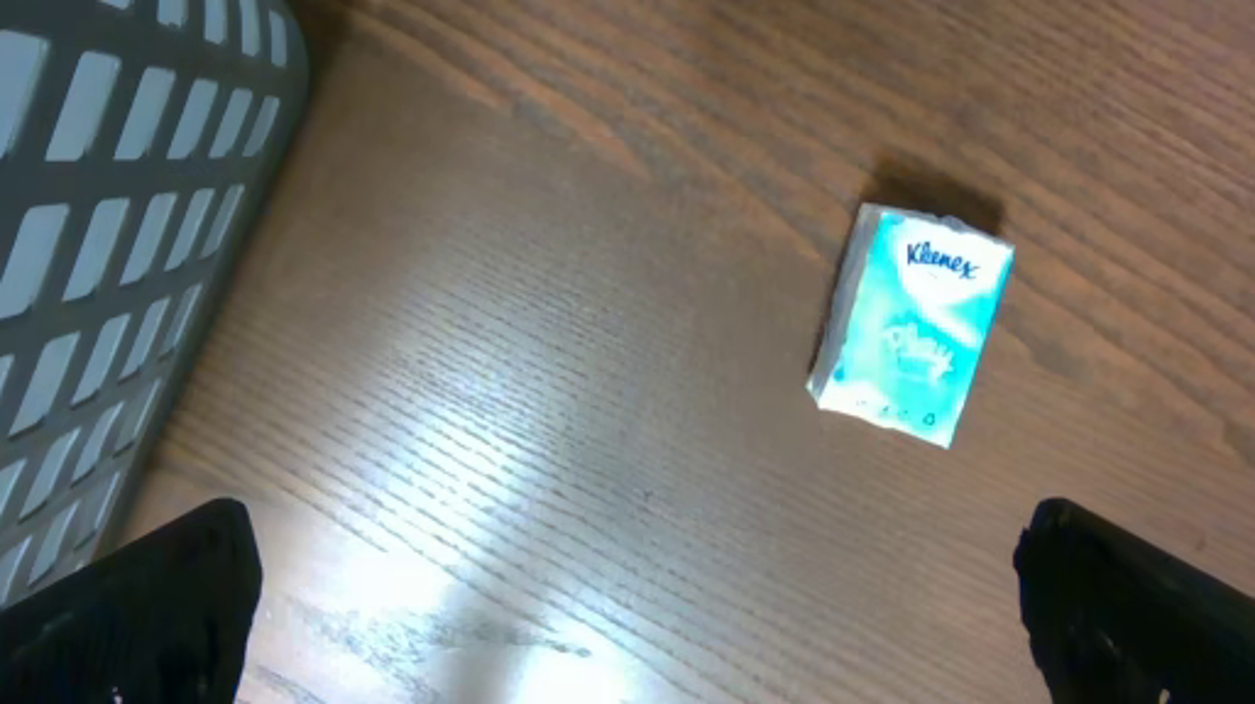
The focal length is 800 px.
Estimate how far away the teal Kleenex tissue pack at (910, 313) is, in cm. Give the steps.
Physical size ≈ 7.4 cm
Endpoints: (876, 423), (941, 218)
Apparent size = √((941 - 876)² + (423 - 218)²) = 215 px
Depth = focal length × physical size / apparent size = 800 × 7.4 / 215 = 27.5 cm
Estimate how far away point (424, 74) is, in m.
0.301
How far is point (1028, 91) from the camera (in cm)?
29.4
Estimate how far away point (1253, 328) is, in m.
0.299
